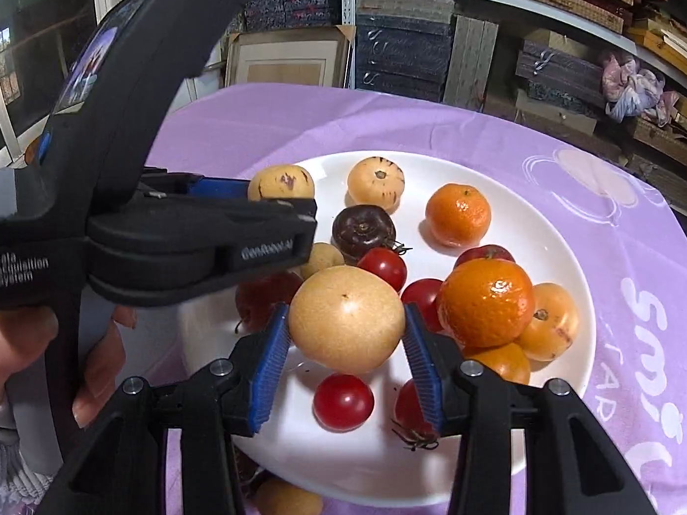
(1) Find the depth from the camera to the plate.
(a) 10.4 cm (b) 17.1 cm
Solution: b
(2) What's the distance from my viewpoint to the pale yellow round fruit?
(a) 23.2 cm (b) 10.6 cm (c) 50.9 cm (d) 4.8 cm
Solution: b
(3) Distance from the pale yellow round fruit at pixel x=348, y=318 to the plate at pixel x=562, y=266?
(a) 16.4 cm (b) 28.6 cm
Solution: a
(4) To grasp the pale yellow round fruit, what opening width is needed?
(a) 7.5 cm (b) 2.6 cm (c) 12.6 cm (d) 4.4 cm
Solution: d
